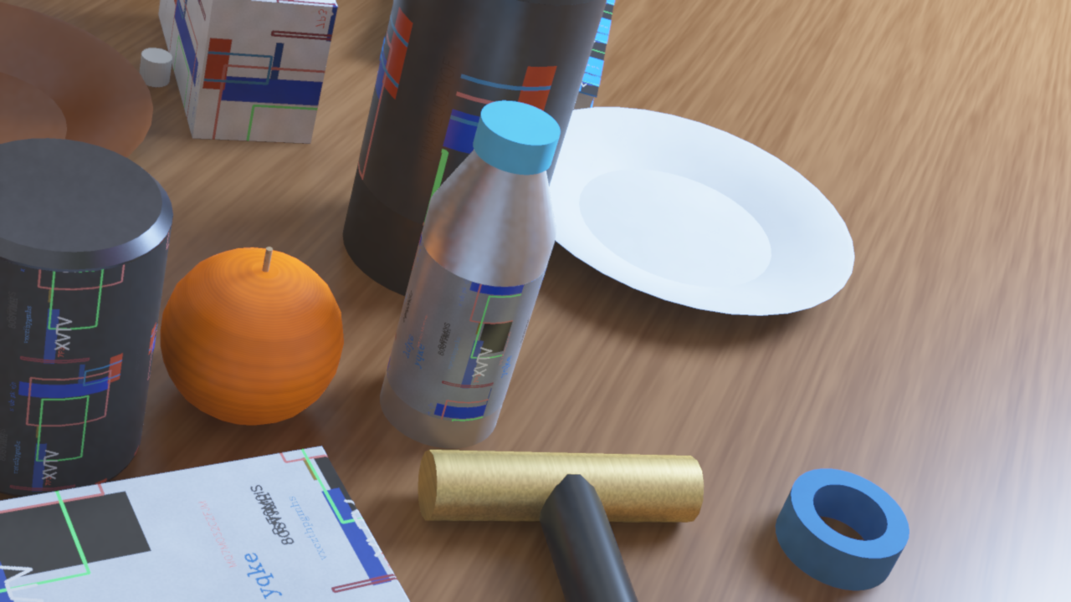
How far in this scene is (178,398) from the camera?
612mm

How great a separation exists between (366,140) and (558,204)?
12.7cm

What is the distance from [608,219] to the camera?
79.4cm

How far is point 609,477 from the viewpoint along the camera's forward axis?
0.602 m

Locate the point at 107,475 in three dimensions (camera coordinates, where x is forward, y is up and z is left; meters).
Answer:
(0.559, -0.063, 0.155)

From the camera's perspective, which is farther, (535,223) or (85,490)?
(535,223)

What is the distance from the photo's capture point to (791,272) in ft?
2.584

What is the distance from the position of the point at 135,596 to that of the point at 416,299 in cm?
18.2

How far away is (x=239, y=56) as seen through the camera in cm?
74.1

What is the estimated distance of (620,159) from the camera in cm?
84.2

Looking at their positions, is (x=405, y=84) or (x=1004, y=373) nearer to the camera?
(x=405, y=84)

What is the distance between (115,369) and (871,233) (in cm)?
47.2

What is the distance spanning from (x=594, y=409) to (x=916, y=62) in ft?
1.665

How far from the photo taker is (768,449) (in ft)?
2.239

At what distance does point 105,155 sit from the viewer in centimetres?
53.8

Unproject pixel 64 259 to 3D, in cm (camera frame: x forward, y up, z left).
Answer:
(49.0, 1.3, 14.9)

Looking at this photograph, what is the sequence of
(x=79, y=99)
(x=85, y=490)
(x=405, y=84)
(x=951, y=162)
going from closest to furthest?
(x=85, y=490) < (x=405, y=84) < (x=79, y=99) < (x=951, y=162)
